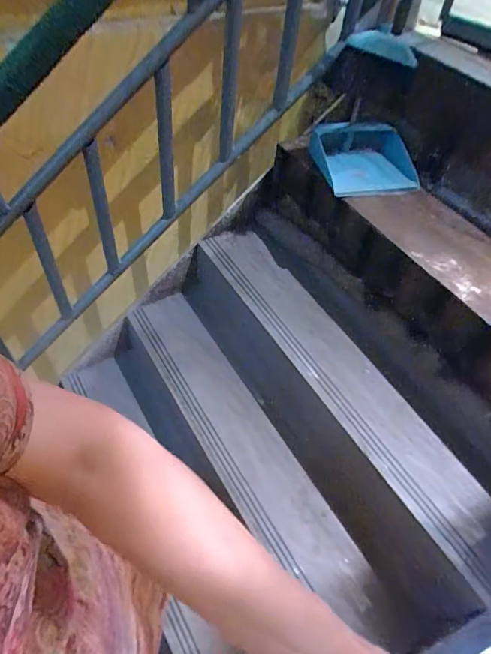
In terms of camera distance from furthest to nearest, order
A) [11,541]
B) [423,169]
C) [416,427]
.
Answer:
[423,169], [416,427], [11,541]

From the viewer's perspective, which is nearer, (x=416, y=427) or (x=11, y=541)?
(x=11, y=541)

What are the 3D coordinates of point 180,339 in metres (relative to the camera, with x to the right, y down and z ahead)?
(-0.198, 0.038, 1.311)

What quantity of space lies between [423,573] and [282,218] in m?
0.95

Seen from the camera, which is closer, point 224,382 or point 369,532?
point 369,532

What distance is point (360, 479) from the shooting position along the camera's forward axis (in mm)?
1057

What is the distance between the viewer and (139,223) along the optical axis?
4.247 feet

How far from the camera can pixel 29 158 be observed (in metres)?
1.04

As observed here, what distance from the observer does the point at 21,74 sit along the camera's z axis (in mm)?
804

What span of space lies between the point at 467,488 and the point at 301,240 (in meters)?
0.73

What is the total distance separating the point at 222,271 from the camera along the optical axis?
1302mm

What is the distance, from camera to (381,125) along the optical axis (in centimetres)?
107.4

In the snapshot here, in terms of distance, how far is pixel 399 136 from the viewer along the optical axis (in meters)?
1.05

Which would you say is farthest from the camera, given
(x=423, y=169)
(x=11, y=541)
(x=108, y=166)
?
(x=108, y=166)

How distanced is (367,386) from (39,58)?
3.153 ft

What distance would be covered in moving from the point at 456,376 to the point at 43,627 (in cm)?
87.2

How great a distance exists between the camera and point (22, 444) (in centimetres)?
26.4

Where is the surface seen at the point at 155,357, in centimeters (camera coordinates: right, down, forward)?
(-26.0, 8.8, 124.5)

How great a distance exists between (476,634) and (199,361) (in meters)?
0.89

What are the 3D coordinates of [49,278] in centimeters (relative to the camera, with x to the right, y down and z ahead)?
(-48.1, -11.9, 105.8)

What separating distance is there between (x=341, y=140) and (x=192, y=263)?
553mm

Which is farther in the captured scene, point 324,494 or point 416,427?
point 324,494

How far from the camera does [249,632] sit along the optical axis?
0.29 meters
